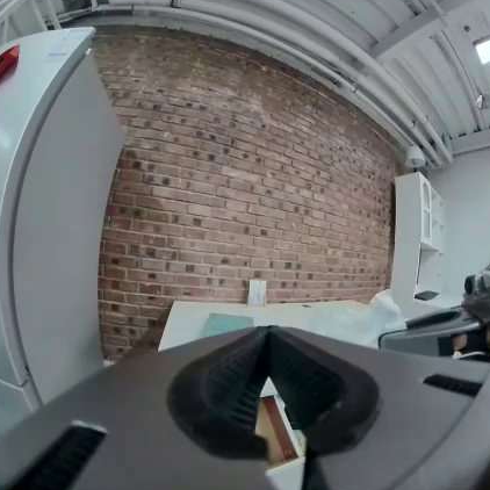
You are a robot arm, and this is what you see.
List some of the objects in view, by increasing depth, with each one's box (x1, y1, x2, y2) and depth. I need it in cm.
teal mat: [201, 314, 254, 337], 54.1 cm
white card: [247, 280, 267, 305], 90.3 cm
white cabinet: [391, 173, 446, 314], 121.5 cm

